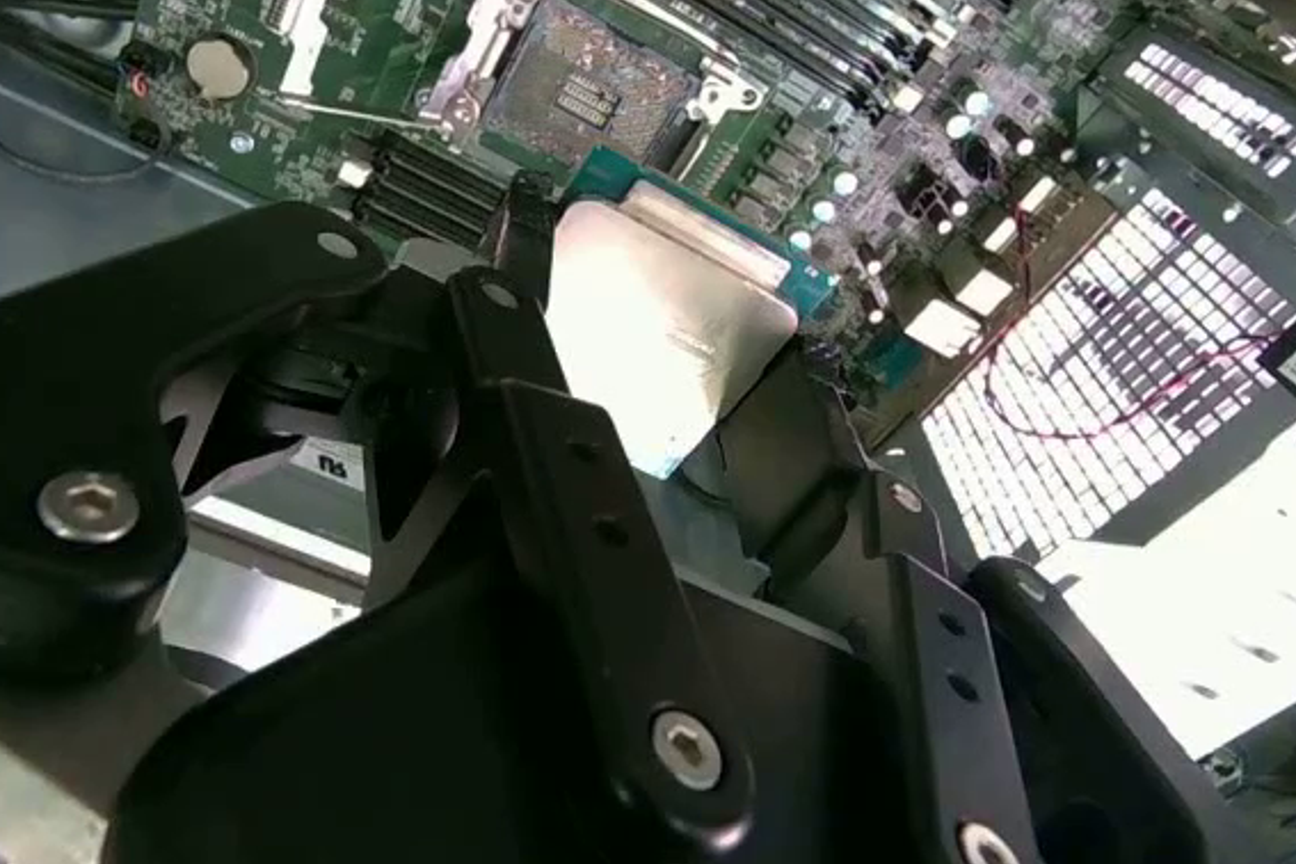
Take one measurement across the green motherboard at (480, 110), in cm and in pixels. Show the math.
Physical size ~ 32.8 cm
Edge pixels: (120, 110), (1073, 110)
Size in the image = 1073 - 120 = 953 px
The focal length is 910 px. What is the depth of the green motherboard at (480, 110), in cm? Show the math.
Distance = focal length * physical size / size in the image = 910 * 32.8 / 953 = 31.3 cm
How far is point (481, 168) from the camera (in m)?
0.323
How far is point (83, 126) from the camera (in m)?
0.310
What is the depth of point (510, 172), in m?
0.323
